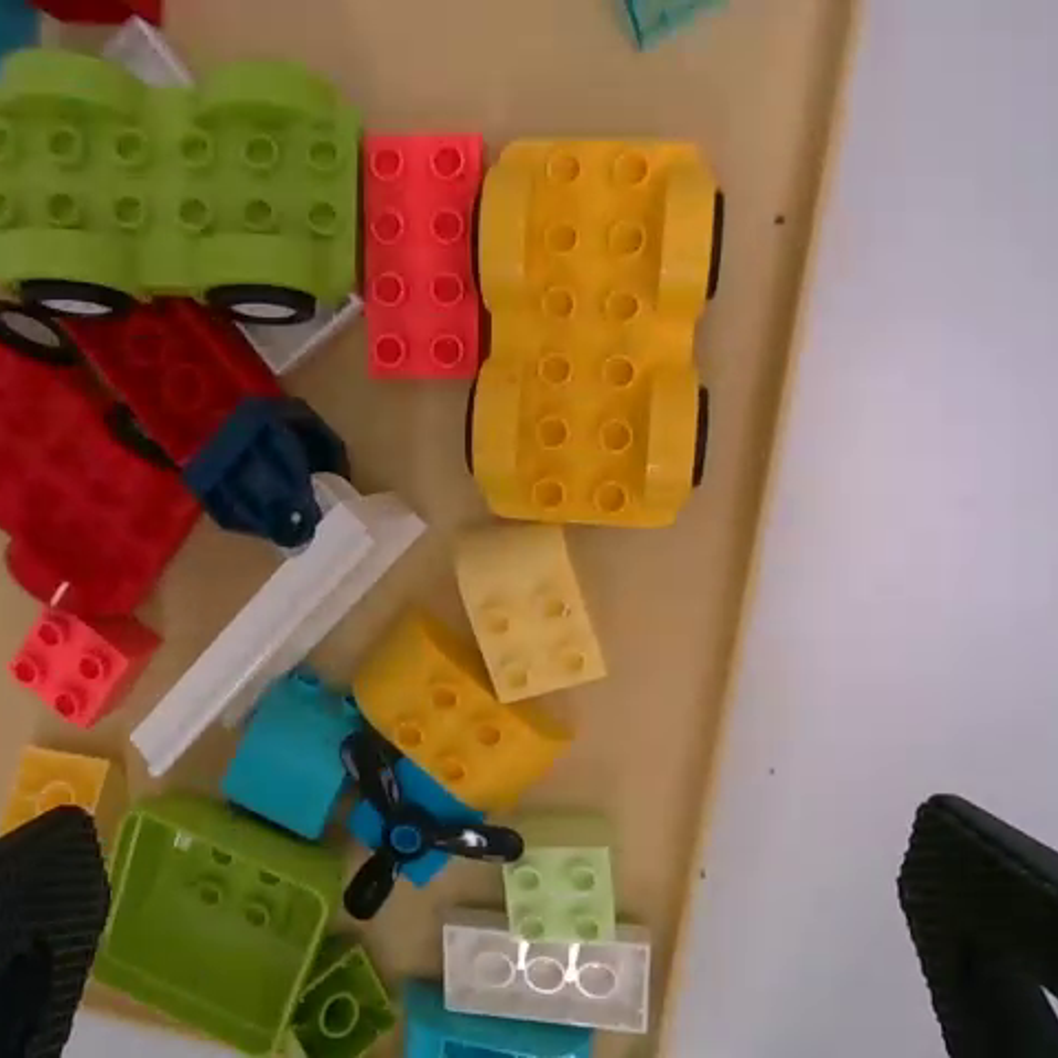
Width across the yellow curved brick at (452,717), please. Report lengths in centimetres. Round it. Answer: Somewhere near 3 centimetres.
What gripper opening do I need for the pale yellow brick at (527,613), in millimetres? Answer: Roughly 33 millimetres.
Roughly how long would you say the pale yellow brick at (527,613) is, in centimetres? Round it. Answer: Best guess, 5 centimetres.
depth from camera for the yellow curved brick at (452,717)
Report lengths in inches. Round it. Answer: Depth: 10 inches.
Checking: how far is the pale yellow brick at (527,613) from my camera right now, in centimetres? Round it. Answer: 24 centimetres.
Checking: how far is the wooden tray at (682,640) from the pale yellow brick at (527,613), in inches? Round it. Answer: 2 inches or so.
